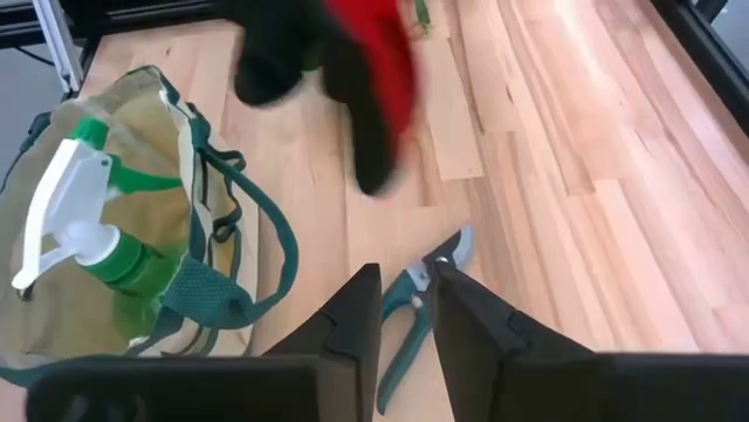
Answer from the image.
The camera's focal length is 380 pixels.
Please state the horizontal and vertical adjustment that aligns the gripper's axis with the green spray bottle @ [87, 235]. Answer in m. 0.164 left, then 0.027 down
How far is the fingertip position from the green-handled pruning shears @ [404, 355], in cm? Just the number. 19.7
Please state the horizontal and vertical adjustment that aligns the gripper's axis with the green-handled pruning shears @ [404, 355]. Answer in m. 0.014 right, then 0.144 down
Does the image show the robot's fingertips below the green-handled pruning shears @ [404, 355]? no
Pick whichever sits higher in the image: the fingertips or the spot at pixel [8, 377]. the fingertips
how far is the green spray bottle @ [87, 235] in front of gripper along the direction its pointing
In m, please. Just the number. 0.090
